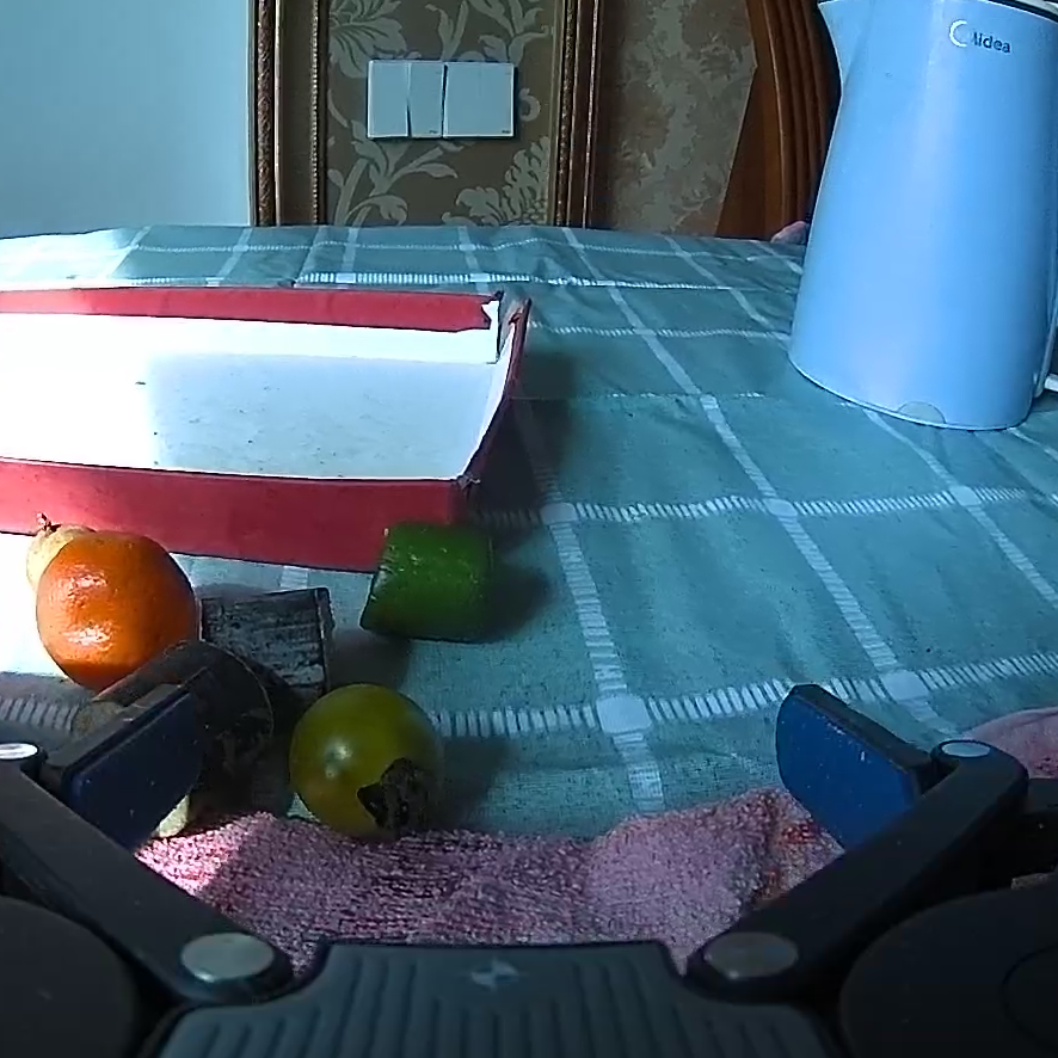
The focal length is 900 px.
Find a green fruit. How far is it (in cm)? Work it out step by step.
Location: (364, 749)
Endpoints: (289, 760), (443, 760)
Apparent span = 443 - 289 = 154 px
True span ≈ 3.2 cm
Depth = focal length × true span / apparent span = 900 × 3.2 / 154 = 18.7 cm
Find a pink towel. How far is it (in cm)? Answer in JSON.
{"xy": [471, 878], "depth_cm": 16.7}
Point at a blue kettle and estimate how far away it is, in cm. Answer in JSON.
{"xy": [941, 285], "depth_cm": 39.6}
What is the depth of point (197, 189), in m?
0.925
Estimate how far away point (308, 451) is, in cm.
35.4
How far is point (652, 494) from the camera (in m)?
0.337
